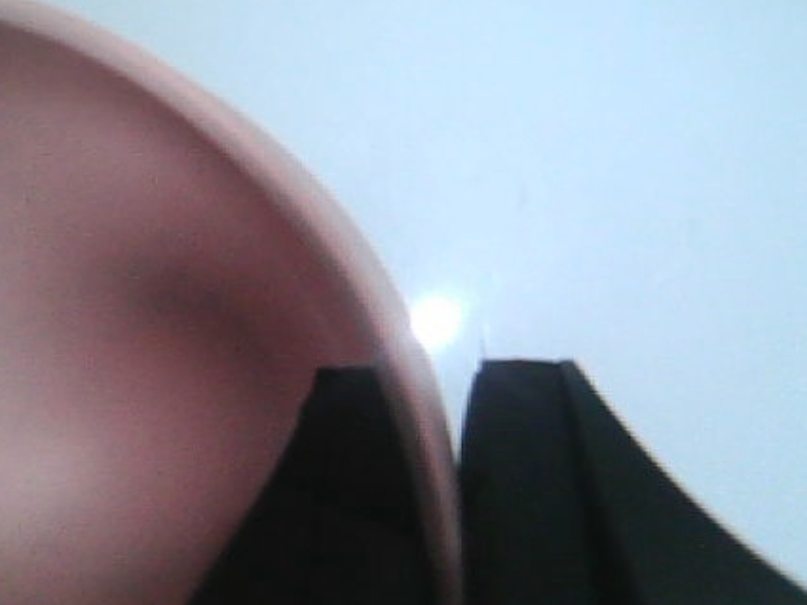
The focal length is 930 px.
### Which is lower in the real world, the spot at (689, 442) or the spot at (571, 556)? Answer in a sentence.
The spot at (689, 442) is lower.

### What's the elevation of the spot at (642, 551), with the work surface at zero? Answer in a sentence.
Its height is 11.8 inches.

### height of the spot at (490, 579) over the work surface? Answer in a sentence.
Its height is 11.5 inches.

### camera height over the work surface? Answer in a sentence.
The camera is at 14.7 inches.

